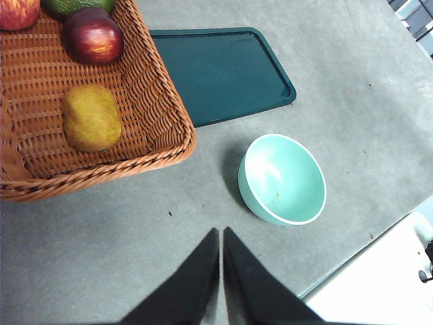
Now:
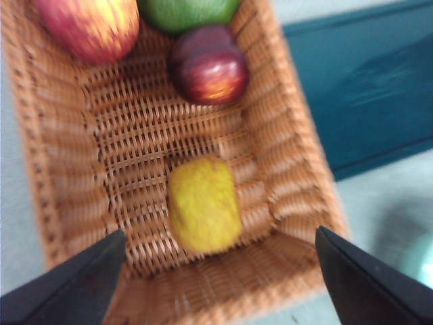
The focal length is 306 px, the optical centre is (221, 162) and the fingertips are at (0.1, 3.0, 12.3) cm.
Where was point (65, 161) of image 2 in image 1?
out of view
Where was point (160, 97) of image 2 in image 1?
[56, 60]
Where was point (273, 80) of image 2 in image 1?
[141, 45]
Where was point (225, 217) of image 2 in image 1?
[110, 118]
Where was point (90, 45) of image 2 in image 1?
[2, 7]
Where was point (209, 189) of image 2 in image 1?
[96, 98]
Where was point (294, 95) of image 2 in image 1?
[156, 53]
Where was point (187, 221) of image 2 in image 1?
[80, 117]
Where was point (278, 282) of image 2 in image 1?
[150, 156]
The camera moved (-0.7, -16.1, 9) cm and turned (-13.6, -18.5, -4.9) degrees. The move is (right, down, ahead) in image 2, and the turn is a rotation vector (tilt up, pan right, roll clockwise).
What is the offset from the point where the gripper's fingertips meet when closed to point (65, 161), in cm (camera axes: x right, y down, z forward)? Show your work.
Match in image 1: out of view, so can't triangulate
Depth ≈ 21.7 cm
Right of the camera ≈ -10.9 cm
Down from the camera ≈ -0.1 cm
From the fingertips = (right, down, depth) − fingertips = (-10.9, -0.1, 21.7) − (0.1, 3.0, 12.3) = (-11.0, -3.1, 9.4) cm
If I closed now, would that point be between the fingertips? no
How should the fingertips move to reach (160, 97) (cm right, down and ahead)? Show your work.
Match in image 1: (56, 60)
Lens distortion: small
With the camera's turn undone = (56, 60) rotated by (13.6, 18.5, 4.9) degrees = (169, -23)
Shift in y = -23 − 97 = -120 px
Pixels from centre = -23 − 162 = -185 px
Depth = (focal length × move down − pixels from centre × move ahead) / shift = (306 × (-16.1) − (-185) × 9) / (-120) = (-4926.6 − (-1665)) / (-120) = -3261.6 / (-120) = 27.2 cm
Right of the camera = (x − centre x) × depth / focal length = (160 − 221) × 27.2 / 306 = -5.4 cm
Down from the camera = (y − centre y) × depth / focal length = (97 − 162) × 27.2 / 306 = -5.8 cm
From the fingertips = (right, down, depth) − fingertips = (-5.4, -5.8, 27.2) − (0.1, 3.0, 12.3) = (-5.5, -8.8, 14.9) cm
If I closed now, would that point be between the fingertips? no
